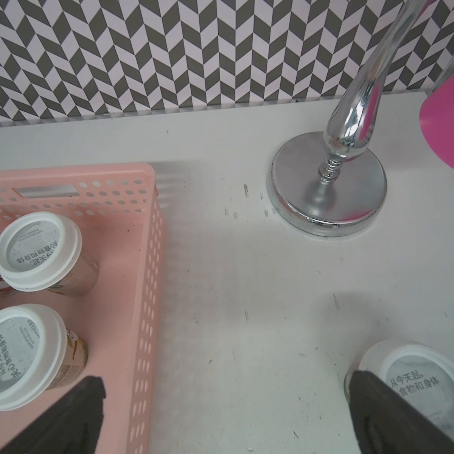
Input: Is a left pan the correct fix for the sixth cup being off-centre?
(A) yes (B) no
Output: B
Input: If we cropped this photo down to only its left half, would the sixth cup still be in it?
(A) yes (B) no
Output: B
